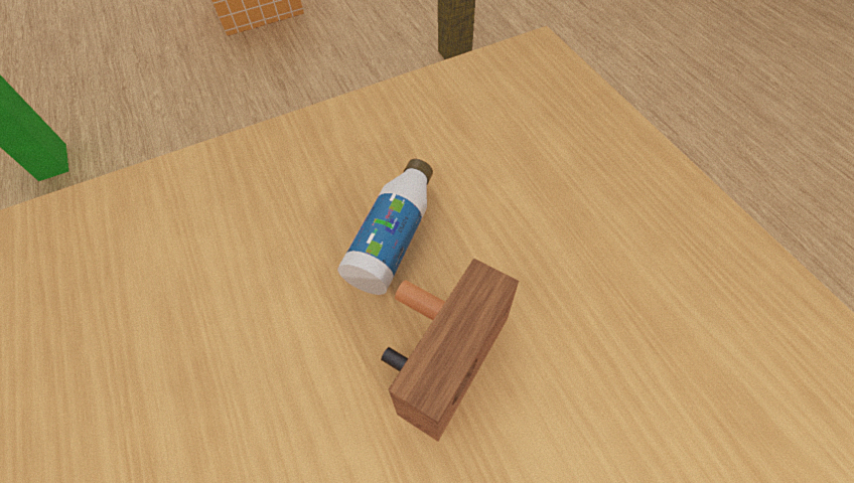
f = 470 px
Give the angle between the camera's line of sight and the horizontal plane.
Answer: about 58°
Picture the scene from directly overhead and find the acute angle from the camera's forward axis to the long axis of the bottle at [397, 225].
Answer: about 24°
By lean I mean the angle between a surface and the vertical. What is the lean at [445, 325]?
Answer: about 90°
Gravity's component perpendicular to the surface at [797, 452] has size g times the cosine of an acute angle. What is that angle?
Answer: about 0°
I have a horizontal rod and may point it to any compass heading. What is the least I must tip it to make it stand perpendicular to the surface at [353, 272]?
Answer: about 0°
